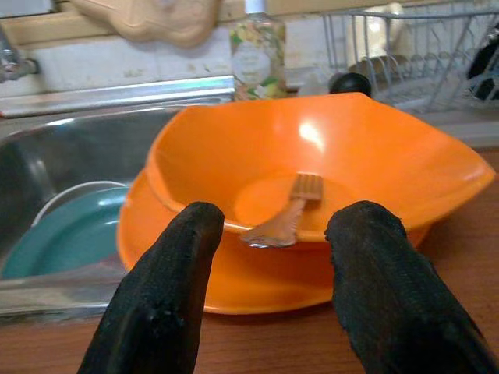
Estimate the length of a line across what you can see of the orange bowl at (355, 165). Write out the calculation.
Real span ≈ 17.9 cm
Endpoints: (149, 182), (478, 155)
Span in pixels = sqrt((478 - 149)^2 + (182 - 155)^2) = 330 px
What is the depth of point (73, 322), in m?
0.180
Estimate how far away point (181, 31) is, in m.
0.533
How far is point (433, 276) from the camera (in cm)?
6.5
